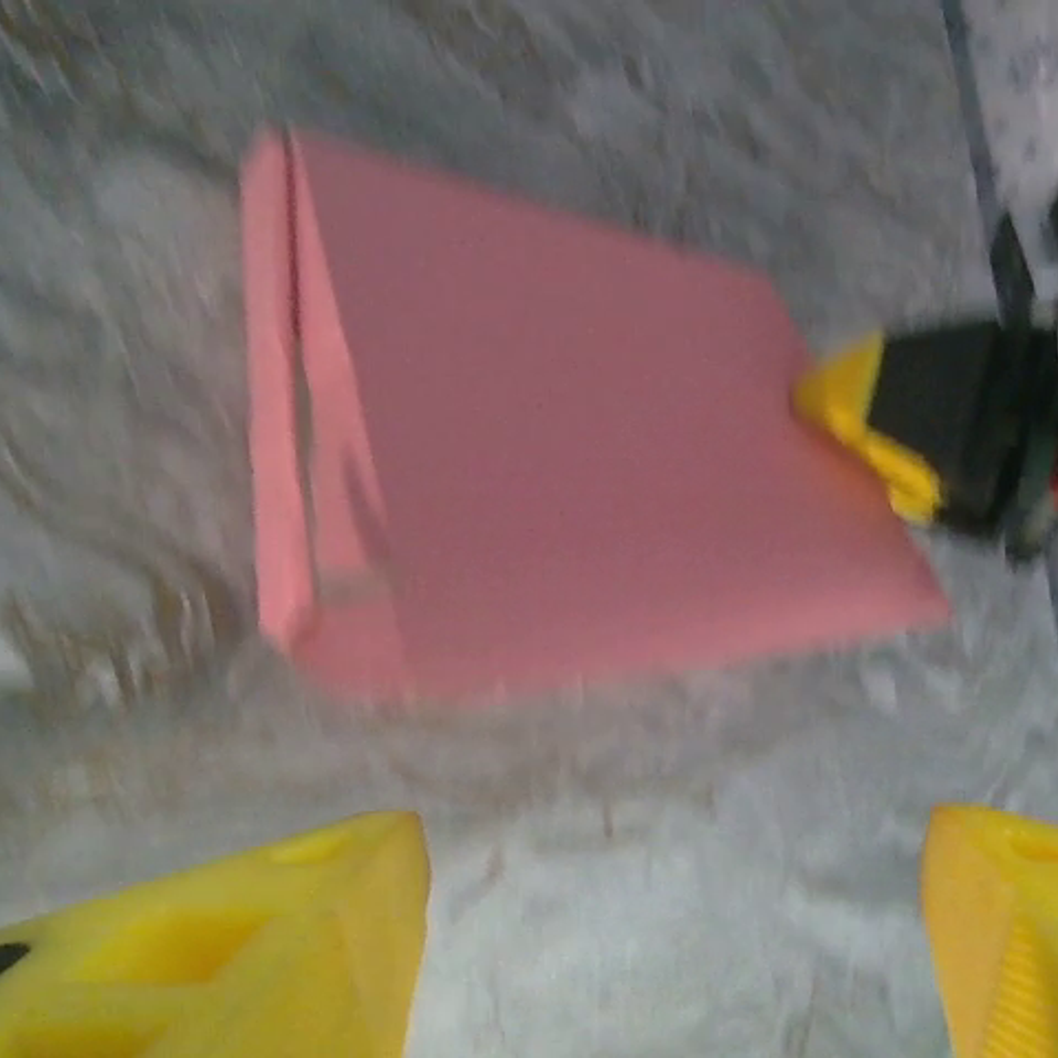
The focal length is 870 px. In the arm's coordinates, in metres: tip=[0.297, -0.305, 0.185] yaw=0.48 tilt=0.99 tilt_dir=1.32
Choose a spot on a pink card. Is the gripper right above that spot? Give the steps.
Pink card: pixel (538, 468)
Spot straight below the gripper: (179, 785)
Offset right in the image ≈ 0.051 m
Offset up in the image ≈ 0.076 m
Image right, in the arm's axes = (cos(yaw), sin(yaw)) = (cos(0.48), sin(0.48)) = (0.887, 0.462)
Image up, in the arm's axes = (-sin(yaw), cos(yaw)) = (-0.462, 0.887)
Move = offset right * image right + offset up * image up = 0.051 * (0.887, 0.462) + 0.076 * (-0.462, 0.887) = (0.010, 0.091) m
Target = tip + move = (0.297, -0.305) + (0.010, 0.091) = (0.307, -0.214) m
Distance to move = sqrt(0.010^2 + 0.091^2) = 0.092 m
Lined up (within 0.02 m)? 0.092 >= 0.02, so no
